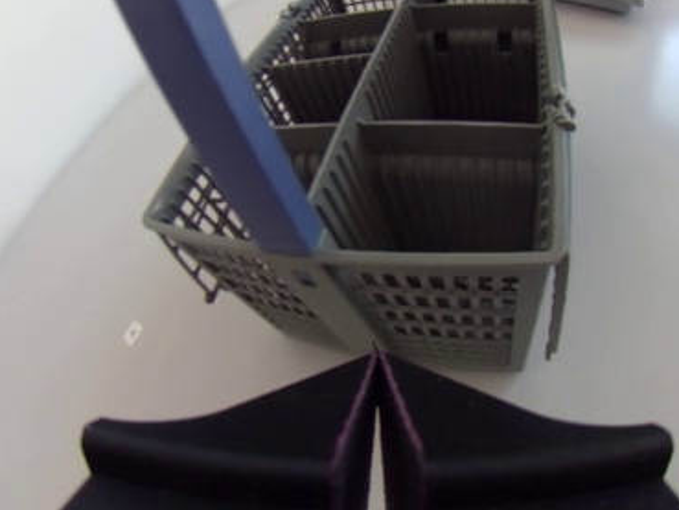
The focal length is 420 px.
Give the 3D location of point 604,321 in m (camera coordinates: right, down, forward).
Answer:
(0.137, 0.035, 0.184)

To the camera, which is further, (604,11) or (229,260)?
(604,11)

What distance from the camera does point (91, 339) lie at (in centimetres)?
30.3

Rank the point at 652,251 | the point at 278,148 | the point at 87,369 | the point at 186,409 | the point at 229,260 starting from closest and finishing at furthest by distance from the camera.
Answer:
the point at 278,148, the point at 229,260, the point at 652,251, the point at 186,409, the point at 87,369

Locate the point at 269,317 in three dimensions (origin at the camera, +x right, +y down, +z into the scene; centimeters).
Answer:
(-3.6, 3.2, 20.8)

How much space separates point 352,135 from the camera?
0.501 ft

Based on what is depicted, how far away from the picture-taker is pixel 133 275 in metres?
0.32

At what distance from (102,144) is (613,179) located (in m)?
0.58

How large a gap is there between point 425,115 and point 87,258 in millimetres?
343

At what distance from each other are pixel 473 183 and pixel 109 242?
1.133 feet

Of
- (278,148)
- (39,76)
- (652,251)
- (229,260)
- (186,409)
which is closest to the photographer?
(278,148)

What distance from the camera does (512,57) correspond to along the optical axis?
0.629ft

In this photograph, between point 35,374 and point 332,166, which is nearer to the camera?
point 332,166

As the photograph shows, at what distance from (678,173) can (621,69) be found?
12.3 cm

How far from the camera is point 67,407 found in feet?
0.90

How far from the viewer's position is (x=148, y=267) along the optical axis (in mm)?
321

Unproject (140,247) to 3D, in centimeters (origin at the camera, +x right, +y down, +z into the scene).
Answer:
(-17.6, -0.6, 33.9)

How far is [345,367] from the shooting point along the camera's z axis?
8.6 centimetres

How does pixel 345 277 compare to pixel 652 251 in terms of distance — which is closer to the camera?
pixel 345 277

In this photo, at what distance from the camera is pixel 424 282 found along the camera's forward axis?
122 millimetres

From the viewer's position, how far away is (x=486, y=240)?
6.95 inches

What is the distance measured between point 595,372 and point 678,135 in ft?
0.64
